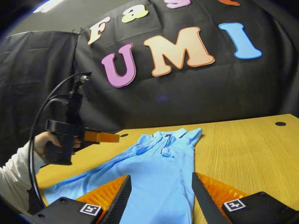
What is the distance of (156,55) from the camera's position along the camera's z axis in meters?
0.683

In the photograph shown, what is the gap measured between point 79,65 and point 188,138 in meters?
1.128

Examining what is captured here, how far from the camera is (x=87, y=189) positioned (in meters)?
0.249

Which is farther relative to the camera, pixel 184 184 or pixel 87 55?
pixel 87 55

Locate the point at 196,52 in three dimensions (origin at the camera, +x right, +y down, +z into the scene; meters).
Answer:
(0.241, -0.377, 0.581)

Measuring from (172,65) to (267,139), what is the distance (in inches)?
24.15

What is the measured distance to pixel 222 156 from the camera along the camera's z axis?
28.5 centimetres

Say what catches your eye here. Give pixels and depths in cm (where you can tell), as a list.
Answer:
- shirt [160,212]: 15.4 cm
- black cable [38,114]
- white sleeve [8,173]

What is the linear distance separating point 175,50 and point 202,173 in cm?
68.8

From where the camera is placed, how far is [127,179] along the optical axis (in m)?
0.124

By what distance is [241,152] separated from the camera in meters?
0.267

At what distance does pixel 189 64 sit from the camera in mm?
617

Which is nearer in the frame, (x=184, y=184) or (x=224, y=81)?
(x=184, y=184)

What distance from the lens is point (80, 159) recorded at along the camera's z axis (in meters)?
0.469

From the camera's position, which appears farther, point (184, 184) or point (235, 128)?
point (235, 128)

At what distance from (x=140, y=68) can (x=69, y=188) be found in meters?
0.772

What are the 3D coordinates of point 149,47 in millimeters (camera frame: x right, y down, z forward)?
(-8, -461, 688)

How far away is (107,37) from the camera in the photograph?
2.620 feet
